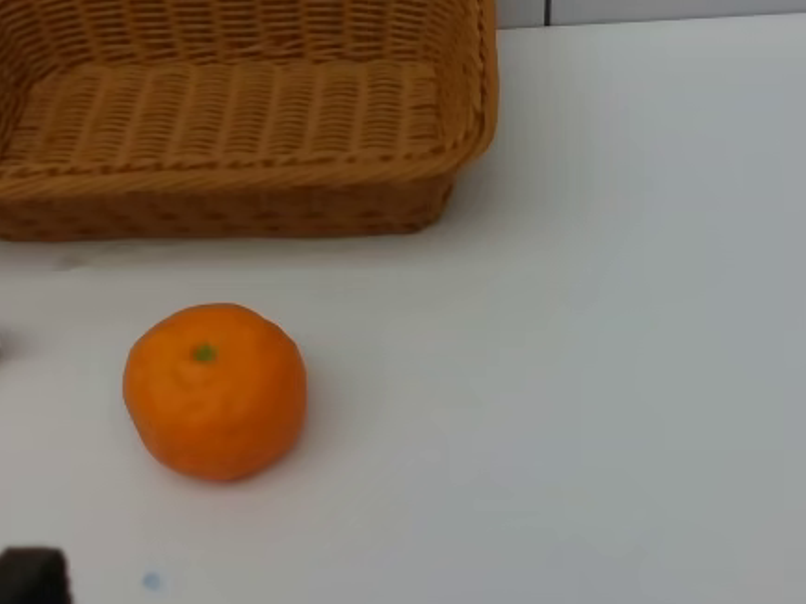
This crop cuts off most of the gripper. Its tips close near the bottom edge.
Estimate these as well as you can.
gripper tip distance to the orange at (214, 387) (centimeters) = 31
